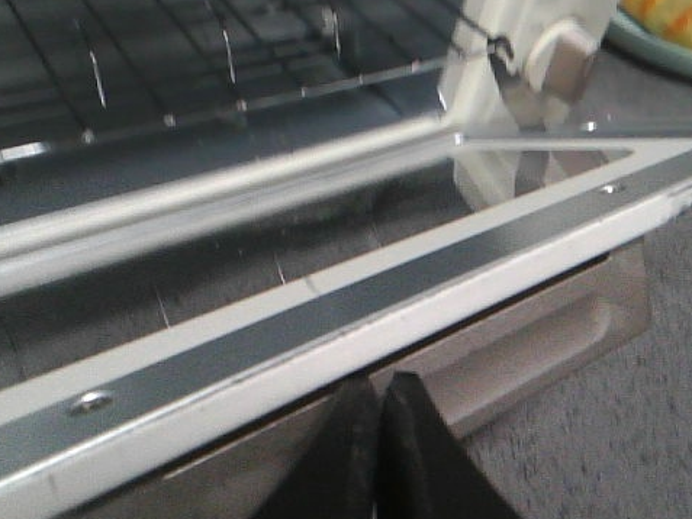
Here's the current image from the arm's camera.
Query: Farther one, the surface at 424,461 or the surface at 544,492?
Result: The surface at 544,492
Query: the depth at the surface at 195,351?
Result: 126 mm
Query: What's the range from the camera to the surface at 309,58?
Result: 356 mm
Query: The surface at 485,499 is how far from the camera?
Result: 78 mm
